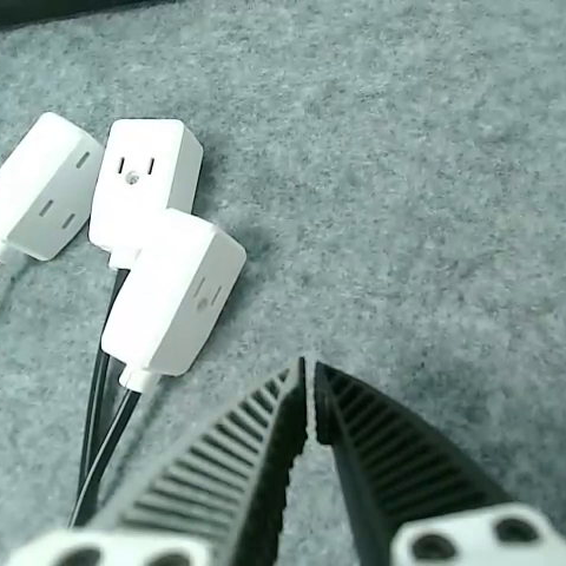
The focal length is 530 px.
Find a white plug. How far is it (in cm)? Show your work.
Pixel: (177, 288)
Opposite edges: (130, 388), (208, 222)
Size in pixels = √((208 - 130)² + (388 - 222)²) = 183 px
Real size ≈ 5.7 cm
Depth = focal length × real size / size in pixels = 530 × 5.7 / 183 = 16.5 cm
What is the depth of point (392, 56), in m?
0.218
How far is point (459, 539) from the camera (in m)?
0.071
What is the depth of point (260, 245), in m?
0.195
